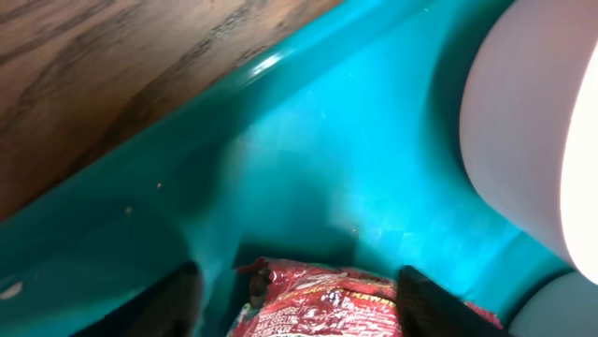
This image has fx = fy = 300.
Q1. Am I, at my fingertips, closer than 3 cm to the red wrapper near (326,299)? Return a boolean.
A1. true

